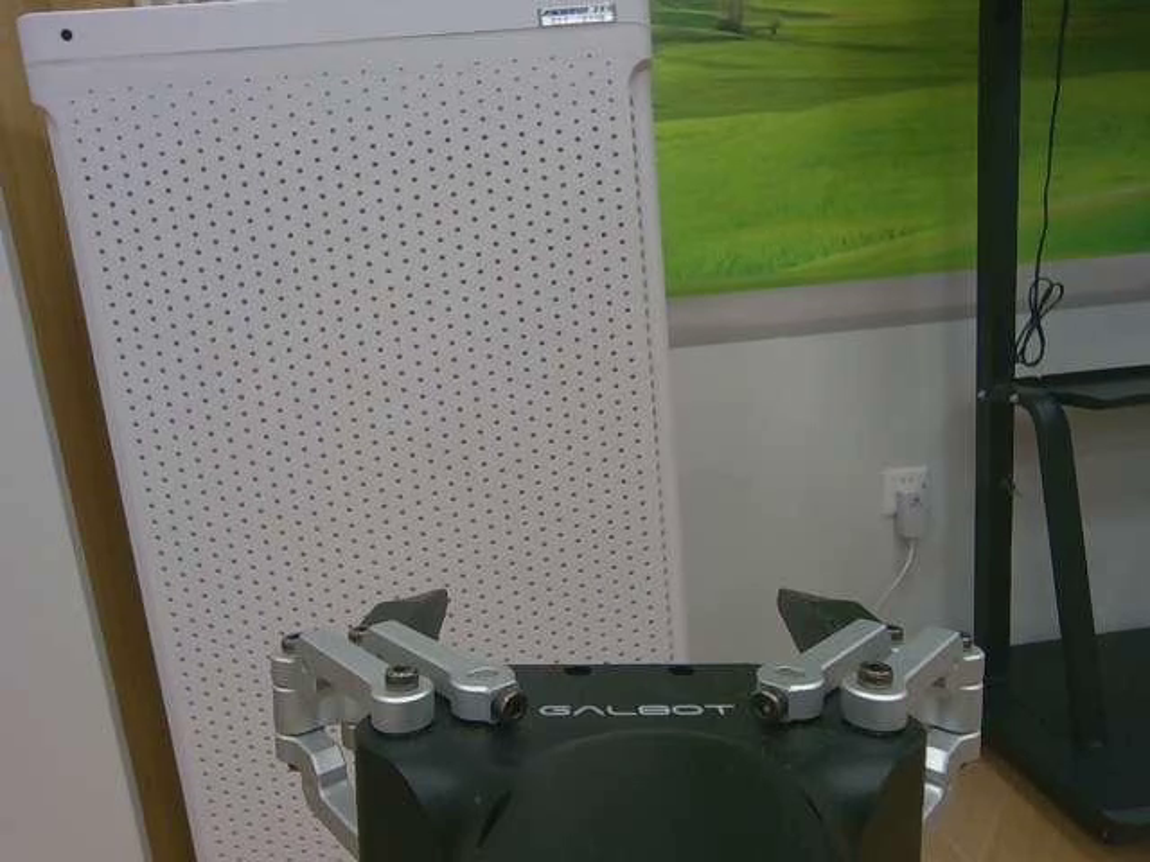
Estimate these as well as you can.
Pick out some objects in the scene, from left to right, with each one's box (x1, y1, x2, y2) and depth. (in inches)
1. white perforated board: [22, 0, 683, 862]; 26.2 in
2. green landscape picture: [652, 0, 1150, 296]; 46.4 in
3. white wall socket: [882, 465, 929, 517]; 50.7 in
4. white power plug: [895, 490, 927, 541]; 50.1 in
5. black metal stand: [974, 0, 1150, 842]; 40.3 in
6. black cable: [1013, 0, 1071, 368]; 47.6 in

